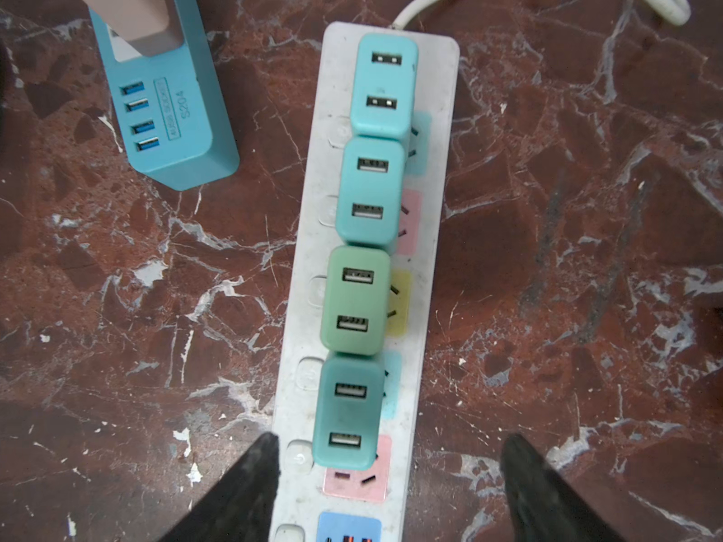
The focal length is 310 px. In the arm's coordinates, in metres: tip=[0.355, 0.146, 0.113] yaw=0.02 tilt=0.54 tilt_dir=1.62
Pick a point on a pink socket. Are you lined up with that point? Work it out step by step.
Pink socket: pixel (358, 479)
Going straight down, the gripper lands at: (384, 413)
Error right in the image ≈ -0.015 m
Error up in the image ≈ -0.049 m
Image right, in the arm's axes = (cos(yaw), sin(yaw)) = (cos(0.02), sin(0.02)) = (1.000, 0.020)
Image up, in the arm's axes = (-sin(yaw), cos(yaw)) = (-0.020, 1.000)
Move = error right · image right + error up · image up = -0.015 · (1.000, 0.020) + (-0.049) · (-0.020, 1.000) = (-0.014, -0.049) m
Target = tip + move = (0.355, 0.146) + (-0.014, -0.049) = (0.341, 0.097) m
Length of the move = √((-0.014)² + (-0.049)²) = 0.051 m
Lined up (within 0.02 m)? 0.051 ≥ 0.02, so no
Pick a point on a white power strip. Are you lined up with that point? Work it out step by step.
White power strip: pixel (421, 329)
Going straight down, the gripper lands at: (384, 413)
Error right in the image ≈ 0.021 m
Error up in the image ≈ 0.027 m
Image right, in the arm's axes = (cos(yaw), sin(yaw)) = (cos(0.02), sin(0.02)) = (1.000, 0.020)
Image up, in the arm's axes = (-sin(yaw), cos(yaw)) = (-0.020, 1.000)
Move = error right · image right + error up · image up = 0.021 · (1.000, 0.020) + 0.027 · (-0.020, 1.000) = (0.020, 0.027) m
Target = tip + move = (0.355, 0.146) + (0.020, 0.027) = (0.375, 0.173) m
Length of the move = √(0.020² + 0.027²) = 0.034 m
Lined up (within 0.02 m)? 0.034 ≥ 0.02, so no
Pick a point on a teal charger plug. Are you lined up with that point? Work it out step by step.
Teal charger plug: pixel (348, 413)
Going straight down, the gripper lands at: (384, 413)
Error right in the image ≈ -0.014 m
Error up in the image ≈ 0.000 m
Image right, in the arm's axes = (cos(yaw), sin(yaw)) = (cos(0.02), sin(0.02)) = (1.000, 0.020)
Image up, in the arm's axes = (-sin(yaw), cos(yaw)) = (-0.020, 1.000)
Move = error right · image right + error up · image up = -0.014 · (1.000, 0.020) + 0.000 · (-0.020, 1.000) = (-0.014, 0.000) m
Target = tip + move = (0.355, 0.146) + (-0.014, 0.000) = (0.341, 0.146) m
Length of the move = √((-0.014)² + 0.000²) = 0.014 m
Lined up (within 0.02 m)? 0.014 < 0.02, so yes
